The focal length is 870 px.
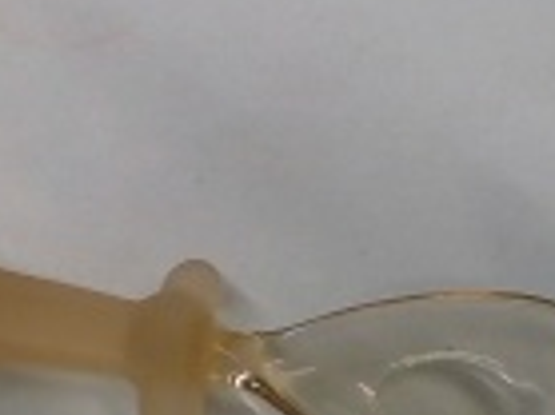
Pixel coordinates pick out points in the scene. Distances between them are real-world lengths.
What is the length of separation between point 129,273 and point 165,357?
0.022m

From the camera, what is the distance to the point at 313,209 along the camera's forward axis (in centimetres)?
14.5

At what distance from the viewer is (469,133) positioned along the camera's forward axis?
0.507ft

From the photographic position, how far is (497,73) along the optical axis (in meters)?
0.161

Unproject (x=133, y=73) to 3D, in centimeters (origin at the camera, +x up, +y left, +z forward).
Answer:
(2.5, 2.7, 15.9)

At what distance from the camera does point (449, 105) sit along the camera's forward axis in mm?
157

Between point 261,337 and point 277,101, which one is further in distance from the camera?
point 277,101

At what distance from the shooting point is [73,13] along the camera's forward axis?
0.166 meters

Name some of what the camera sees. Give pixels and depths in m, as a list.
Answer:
- amber plastic spoon (437, 385): 0.131 m

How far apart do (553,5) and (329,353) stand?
0.271 feet

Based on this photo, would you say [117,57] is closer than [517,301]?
No

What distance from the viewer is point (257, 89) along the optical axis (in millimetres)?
158

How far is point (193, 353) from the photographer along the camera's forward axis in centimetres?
12.1

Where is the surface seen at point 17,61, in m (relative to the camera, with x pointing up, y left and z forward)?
(0.028, 0.050, 0.159)

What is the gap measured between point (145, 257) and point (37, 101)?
0.127 ft

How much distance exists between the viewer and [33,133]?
151mm
